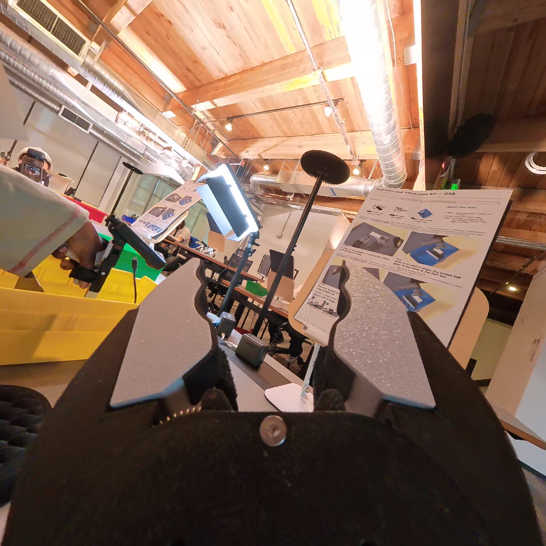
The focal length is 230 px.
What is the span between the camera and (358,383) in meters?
0.065

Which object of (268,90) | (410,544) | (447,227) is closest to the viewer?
(410,544)

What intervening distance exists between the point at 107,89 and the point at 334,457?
520.9cm

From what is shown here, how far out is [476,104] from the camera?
7.863 feet

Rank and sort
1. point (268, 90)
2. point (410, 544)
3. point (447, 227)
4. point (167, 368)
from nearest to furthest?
point (410, 544) < point (167, 368) < point (447, 227) < point (268, 90)

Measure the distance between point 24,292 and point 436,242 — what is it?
667mm

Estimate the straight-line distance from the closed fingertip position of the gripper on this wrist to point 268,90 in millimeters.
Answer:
3524

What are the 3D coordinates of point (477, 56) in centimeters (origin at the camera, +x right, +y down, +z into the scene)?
(179.7, -191.0, 201.8)

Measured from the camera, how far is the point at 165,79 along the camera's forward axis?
4.038 meters

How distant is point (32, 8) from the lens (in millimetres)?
2721

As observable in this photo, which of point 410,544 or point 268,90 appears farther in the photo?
point 268,90

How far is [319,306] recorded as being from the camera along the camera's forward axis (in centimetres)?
53.2

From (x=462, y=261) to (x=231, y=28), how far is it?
146.73 inches

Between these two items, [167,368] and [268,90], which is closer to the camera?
[167,368]

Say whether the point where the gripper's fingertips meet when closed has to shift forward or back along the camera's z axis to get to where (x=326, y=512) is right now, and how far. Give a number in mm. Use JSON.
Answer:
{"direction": "back", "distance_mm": 105}

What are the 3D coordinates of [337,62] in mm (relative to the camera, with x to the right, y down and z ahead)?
(625, -2033, 2215)

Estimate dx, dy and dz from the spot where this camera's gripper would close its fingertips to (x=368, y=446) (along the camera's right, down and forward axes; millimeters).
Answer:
(20, 44, -97)

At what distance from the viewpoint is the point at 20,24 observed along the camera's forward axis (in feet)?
9.362

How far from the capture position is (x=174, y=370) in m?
0.066

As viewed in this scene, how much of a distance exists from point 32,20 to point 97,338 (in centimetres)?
474.0

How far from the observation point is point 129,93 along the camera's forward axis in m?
3.634

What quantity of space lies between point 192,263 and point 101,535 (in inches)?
3.69

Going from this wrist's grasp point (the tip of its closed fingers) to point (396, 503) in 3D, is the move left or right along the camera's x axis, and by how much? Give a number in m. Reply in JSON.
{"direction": "right", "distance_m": 0.022}

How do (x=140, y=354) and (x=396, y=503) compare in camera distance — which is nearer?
(x=396, y=503)

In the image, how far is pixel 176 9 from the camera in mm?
2726

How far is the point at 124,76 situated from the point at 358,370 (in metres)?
5.775

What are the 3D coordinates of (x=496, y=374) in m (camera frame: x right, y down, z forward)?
(3.980, 1.809, 4.087)
